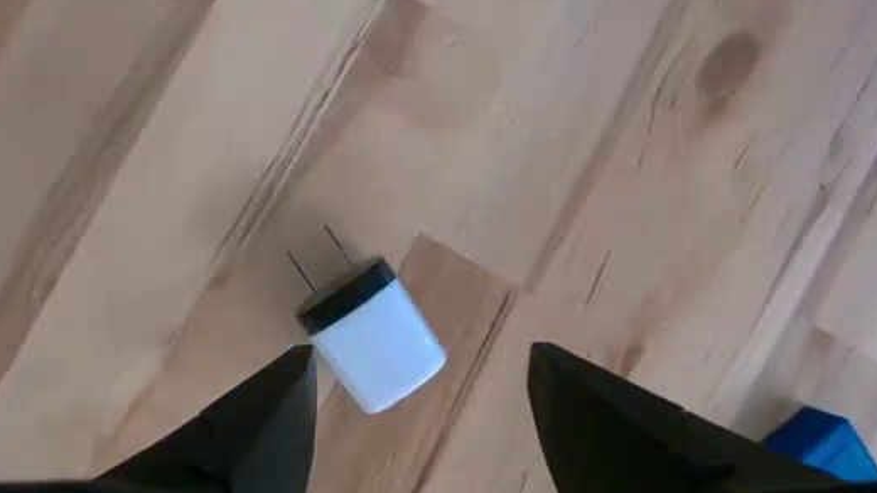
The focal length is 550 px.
[INFO] the blue block near <815, 438> up/down offset (gripper frame): down: 0.061 m
[INFO] sideways offset of the blue block near <815, 438> from fingertips: right: 0.135 m
[INFO] the blue block near <815, 438> forward distance from tips along the approach axis: 0.055 m
